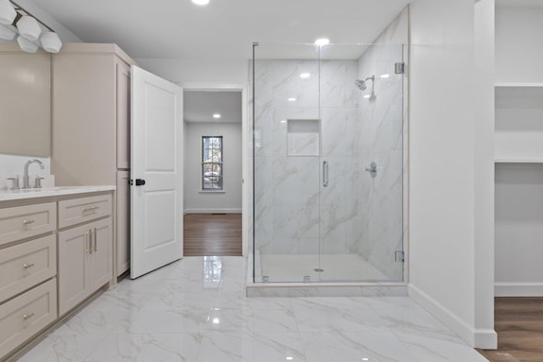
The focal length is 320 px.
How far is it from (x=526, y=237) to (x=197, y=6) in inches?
128

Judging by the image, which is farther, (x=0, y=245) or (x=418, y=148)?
(x=418, y=148)

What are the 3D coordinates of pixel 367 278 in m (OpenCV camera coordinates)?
(0.81, 0.82, 2.71)

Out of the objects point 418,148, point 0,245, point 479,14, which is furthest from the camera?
point 418,148

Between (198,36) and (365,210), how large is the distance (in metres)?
2.39

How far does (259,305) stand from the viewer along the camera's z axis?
237 centimetres

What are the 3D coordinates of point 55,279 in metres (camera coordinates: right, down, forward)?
(-1.31, 0.60, 1.90)

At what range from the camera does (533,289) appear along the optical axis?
2.59m

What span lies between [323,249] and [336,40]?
217 cm

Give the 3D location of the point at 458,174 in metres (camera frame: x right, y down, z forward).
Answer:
(1.14, -0.04, 1.98)

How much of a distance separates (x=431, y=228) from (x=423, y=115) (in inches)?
32.7

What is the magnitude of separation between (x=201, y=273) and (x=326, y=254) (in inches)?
49.1

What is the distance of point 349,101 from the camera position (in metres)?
3.00

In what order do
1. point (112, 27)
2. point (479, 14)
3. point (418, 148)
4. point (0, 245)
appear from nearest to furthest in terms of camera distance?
1. point (0, 245)
2. point (479, 14)
3. point (418, 148)
4. point (112, 27)

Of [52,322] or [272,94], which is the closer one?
[52,322]

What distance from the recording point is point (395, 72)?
275 cm

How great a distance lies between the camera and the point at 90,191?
2296mm

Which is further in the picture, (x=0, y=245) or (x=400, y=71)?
(x=400, y=71)

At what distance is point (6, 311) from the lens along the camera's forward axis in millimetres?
1513

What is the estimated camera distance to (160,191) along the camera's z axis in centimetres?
326

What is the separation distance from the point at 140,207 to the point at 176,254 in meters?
0.83

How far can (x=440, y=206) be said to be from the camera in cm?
218

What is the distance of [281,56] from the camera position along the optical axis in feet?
9.33
